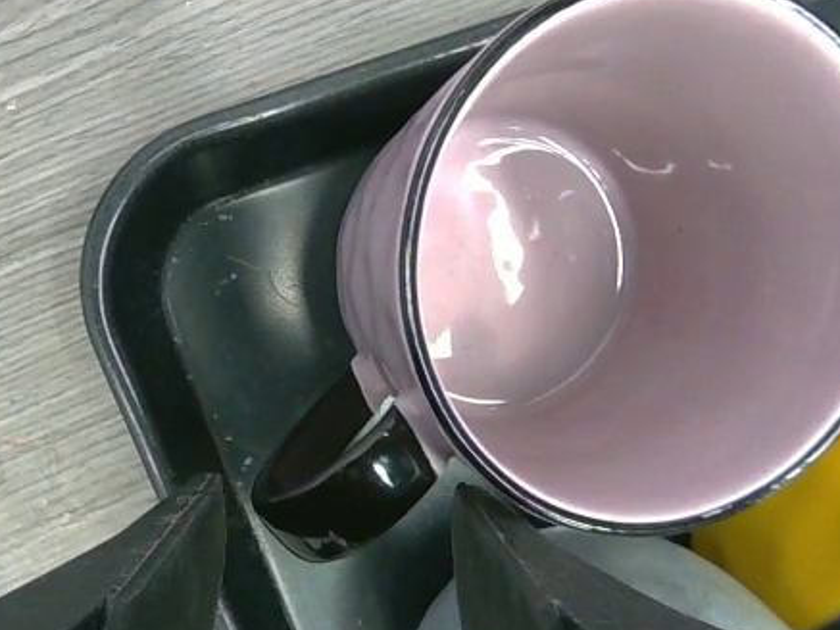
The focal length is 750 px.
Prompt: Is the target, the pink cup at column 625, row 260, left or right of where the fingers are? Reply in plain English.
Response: Relative to my fingers, the pink cup at column 625, row 260 is on my right.

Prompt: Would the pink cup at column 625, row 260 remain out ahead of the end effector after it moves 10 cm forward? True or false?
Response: false

